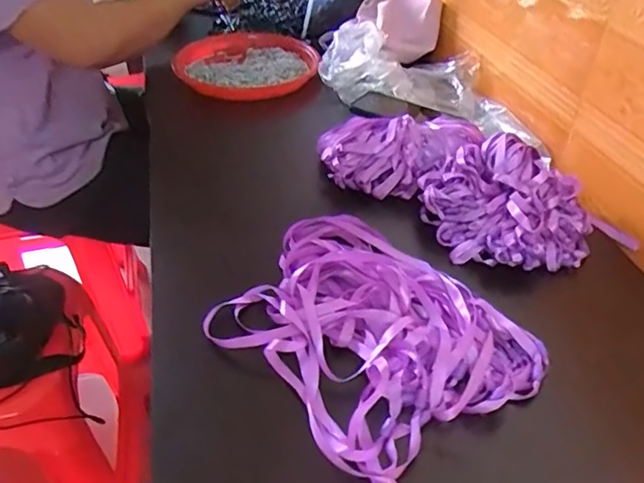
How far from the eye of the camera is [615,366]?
0.555m

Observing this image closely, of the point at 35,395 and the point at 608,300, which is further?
the point at 35,395

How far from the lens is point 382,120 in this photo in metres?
0.712

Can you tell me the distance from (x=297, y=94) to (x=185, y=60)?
21.4 centimetres

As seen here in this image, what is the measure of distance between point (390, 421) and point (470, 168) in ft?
1.059

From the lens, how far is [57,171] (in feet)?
3.589

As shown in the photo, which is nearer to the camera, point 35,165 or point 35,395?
point 35,395

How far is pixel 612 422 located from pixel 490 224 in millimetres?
222

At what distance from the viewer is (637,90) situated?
591mm

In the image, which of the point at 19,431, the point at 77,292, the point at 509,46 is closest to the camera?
the point at 19,431

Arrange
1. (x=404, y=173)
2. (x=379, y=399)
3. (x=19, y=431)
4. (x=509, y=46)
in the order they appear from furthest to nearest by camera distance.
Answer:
(x=509, y=46), (x=19, y=431), (x=404, y=173), (x=379, y=399)

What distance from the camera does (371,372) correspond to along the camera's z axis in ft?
1.501

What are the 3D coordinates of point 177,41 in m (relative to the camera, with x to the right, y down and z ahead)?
(-0.267, -0.369, 1.056)

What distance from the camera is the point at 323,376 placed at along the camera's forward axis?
482 millimetres

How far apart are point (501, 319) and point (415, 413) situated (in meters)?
0.131

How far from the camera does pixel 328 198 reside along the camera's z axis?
74.0 centimetres

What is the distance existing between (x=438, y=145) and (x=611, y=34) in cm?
21.8

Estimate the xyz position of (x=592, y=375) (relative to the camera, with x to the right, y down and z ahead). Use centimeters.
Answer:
(26.5, 13.1, 55.9)

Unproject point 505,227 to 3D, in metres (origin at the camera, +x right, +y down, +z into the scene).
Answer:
(0.190, -0.014, 0.594)

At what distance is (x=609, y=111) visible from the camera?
63.0 centimetres

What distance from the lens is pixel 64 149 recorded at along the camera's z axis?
107.1 centimetres

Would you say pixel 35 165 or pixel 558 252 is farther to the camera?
pixel 35 165

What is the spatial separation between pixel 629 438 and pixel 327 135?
47.2cm
